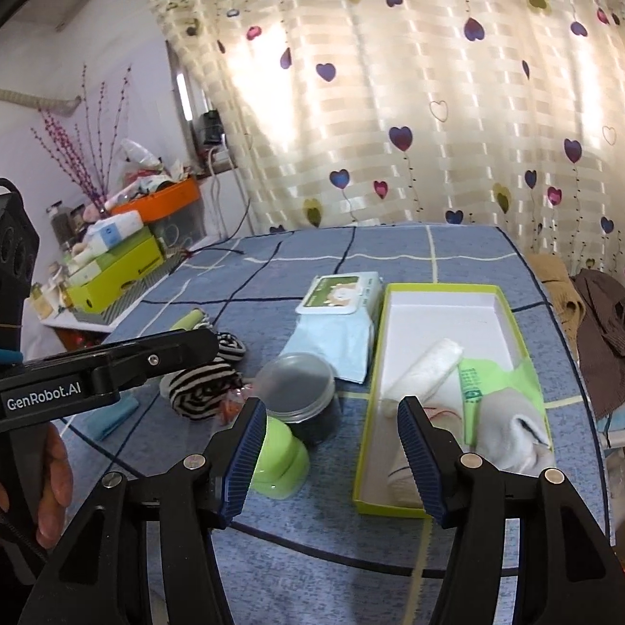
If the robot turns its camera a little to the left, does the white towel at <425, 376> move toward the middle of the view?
no
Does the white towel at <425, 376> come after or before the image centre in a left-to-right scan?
after
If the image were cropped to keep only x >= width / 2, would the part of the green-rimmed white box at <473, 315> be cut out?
no
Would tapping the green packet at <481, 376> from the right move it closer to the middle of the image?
yes
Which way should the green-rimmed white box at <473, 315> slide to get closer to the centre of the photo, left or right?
left
